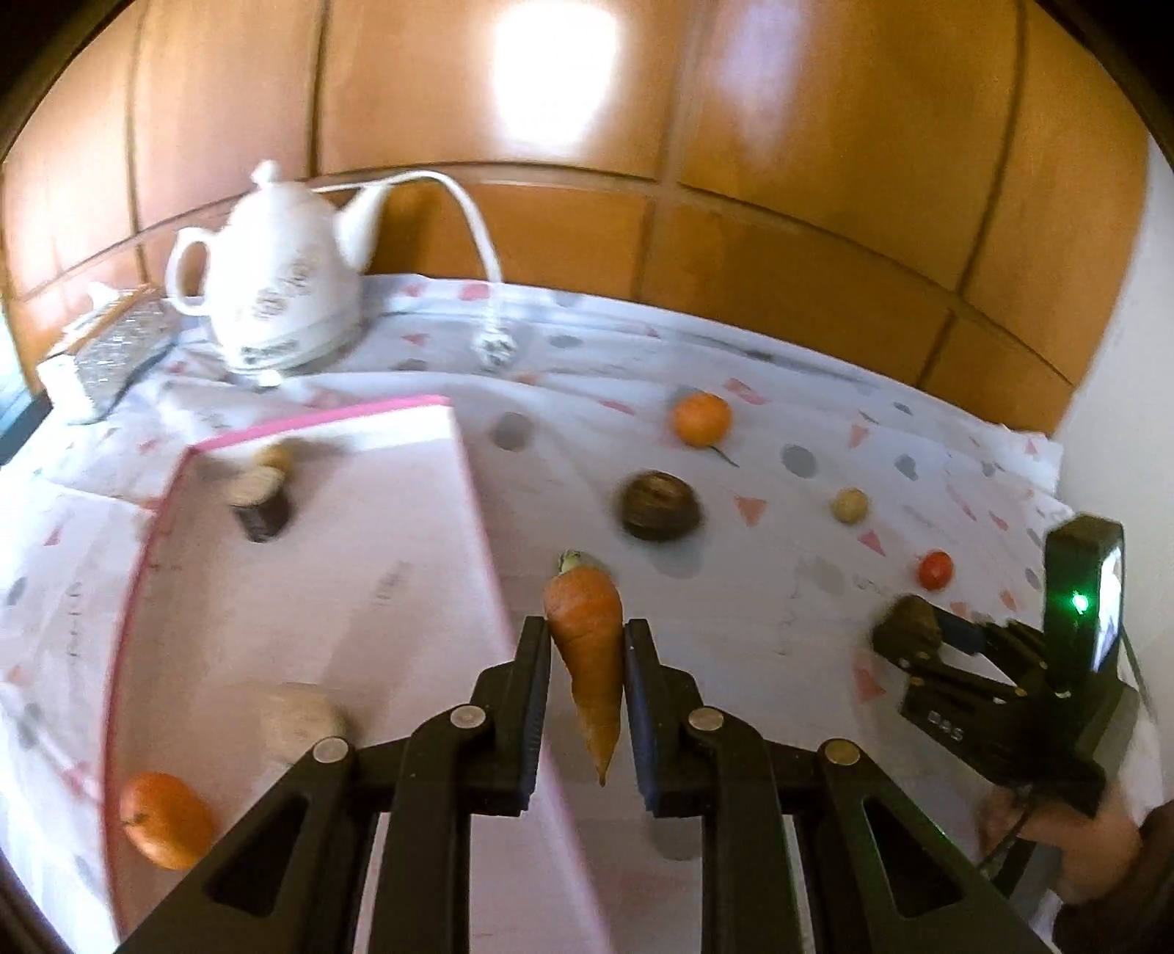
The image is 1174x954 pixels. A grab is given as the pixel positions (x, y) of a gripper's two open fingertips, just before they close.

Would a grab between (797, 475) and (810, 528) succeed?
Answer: No

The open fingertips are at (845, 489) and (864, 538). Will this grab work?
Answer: Yes

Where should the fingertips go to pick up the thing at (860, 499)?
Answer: [[831, 486], [867, 536]]

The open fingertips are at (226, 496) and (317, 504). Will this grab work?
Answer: Yes

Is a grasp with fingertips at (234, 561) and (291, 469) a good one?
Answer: Yes

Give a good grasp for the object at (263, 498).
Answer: [[224, 534], [305, 489]]

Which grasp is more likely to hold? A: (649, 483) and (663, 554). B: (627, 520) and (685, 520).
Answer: A

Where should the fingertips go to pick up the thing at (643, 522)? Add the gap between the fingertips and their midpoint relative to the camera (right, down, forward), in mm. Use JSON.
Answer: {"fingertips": [[583, 520], [722, 519]], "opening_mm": 82, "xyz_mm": [40, 5, 245]}

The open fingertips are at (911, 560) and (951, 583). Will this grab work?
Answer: Yes

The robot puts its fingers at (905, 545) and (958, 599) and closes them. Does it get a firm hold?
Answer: Yes

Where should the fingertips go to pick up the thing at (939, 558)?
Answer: [[926, 545], [940, 611]]

